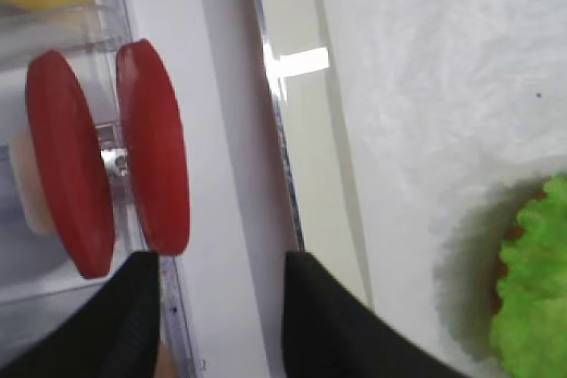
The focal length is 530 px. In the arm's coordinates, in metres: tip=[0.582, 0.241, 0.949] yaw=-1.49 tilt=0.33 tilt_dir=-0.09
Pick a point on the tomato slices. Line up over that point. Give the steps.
Tomato slices: pixel (73, 164)
Where the gripper would land: (204, 212)
Gap right in the picture ~ -0.047 m
Gap up in the picture ~ 0.026 m
Picture right, in the arm's axes = (cos(yaw), sin(yaw)) = (cos(-1.49), sin(-1.49)) = (0.081, -0.997)
Picture up, in the arm's axes = (-sin(yaw), cos(yaw)) = (0.997, 0.081)
Move = gap right * picture right + gap up * picture up = -0.047 * (0.081, -0.997) + 0.026 * (0.997, 0.081) = (0.022, 0.049) m
Target = tip + move = (0.582, 0.241) + (0.022, 0.049) = (0.604, 0.290) m
Distance to move = sqrt(0.022**2 + 0.049**2) = 0.054 m
Lined up before the move (within 0.02 m)? 0.054 >= 0.02, so no
